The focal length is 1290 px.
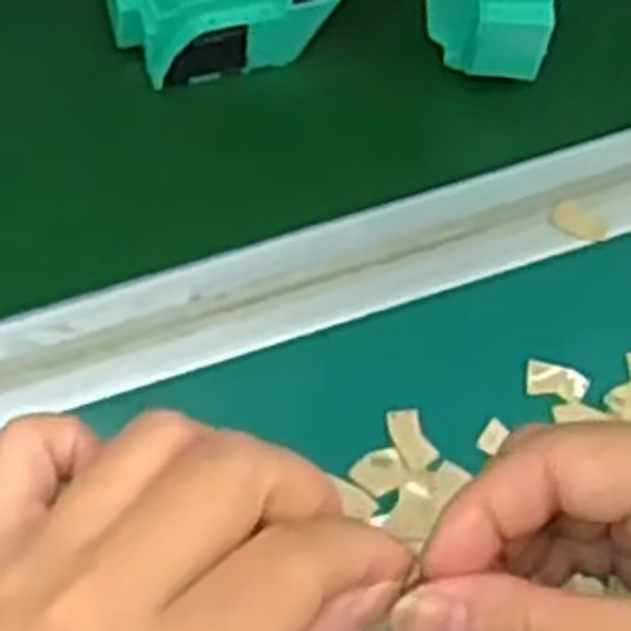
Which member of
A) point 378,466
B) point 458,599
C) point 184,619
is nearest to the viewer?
point 184,619

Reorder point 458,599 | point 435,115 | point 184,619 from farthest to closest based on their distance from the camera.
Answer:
point 435,115 > point 458,599 > point 184,619

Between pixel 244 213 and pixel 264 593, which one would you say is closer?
pixel 264 593

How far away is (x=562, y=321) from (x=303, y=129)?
122 millimetres

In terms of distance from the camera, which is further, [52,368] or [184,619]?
[52,368]

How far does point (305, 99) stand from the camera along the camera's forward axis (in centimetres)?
48.8

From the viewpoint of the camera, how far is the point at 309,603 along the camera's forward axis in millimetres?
264

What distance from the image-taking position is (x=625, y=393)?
1.437ft

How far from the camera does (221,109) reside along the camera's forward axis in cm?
49.2

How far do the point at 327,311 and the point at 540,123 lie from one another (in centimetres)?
11.3

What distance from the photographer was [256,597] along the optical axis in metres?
0.257

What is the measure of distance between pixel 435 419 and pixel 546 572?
0.111m

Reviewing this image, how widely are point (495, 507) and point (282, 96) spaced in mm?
238

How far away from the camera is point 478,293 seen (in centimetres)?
44.8

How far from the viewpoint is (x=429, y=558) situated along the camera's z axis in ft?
0.972

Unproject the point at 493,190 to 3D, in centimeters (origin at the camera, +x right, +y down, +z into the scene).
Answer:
(6.4, -4.5, 46.7)

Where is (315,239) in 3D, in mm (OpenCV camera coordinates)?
(0, -27, 457)

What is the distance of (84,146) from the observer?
49.2 centimetres

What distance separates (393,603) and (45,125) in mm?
269

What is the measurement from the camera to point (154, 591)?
248 mm

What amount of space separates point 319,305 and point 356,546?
0.569 feet

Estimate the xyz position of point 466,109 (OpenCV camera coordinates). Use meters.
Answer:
(0.057, -0.077, 0.482)
